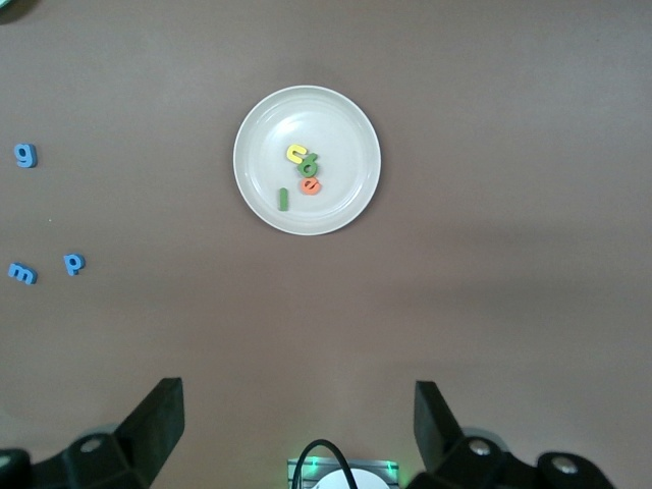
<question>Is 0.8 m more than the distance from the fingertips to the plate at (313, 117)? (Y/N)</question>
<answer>Y.</answer>
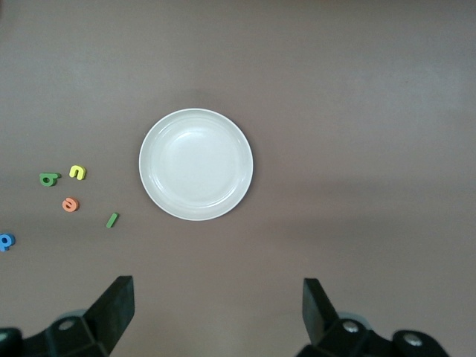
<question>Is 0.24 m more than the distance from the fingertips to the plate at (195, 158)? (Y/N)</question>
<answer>N.</answer>
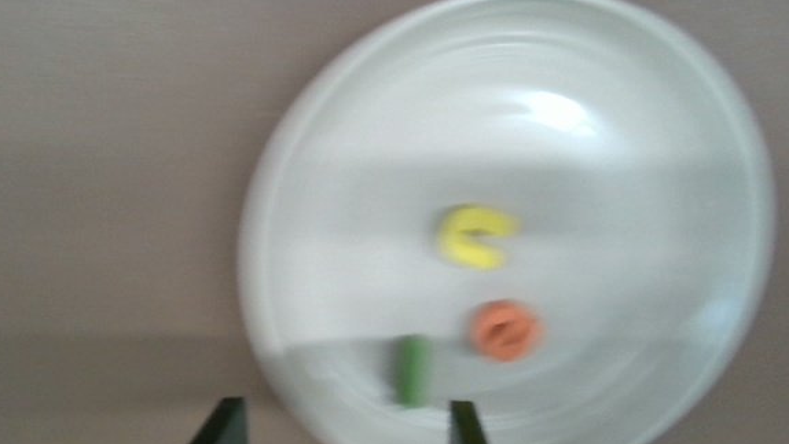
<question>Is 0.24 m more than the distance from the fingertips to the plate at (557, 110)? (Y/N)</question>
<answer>Y.</answer>
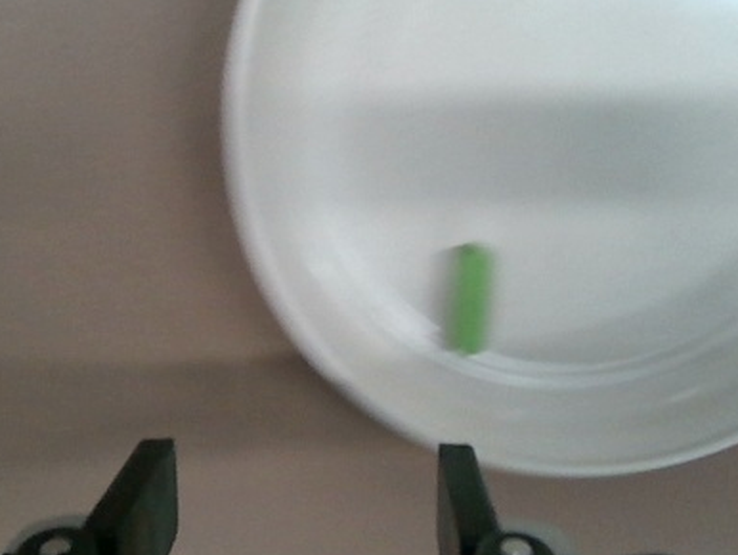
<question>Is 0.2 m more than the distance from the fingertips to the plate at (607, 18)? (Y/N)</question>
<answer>Y.</answer>
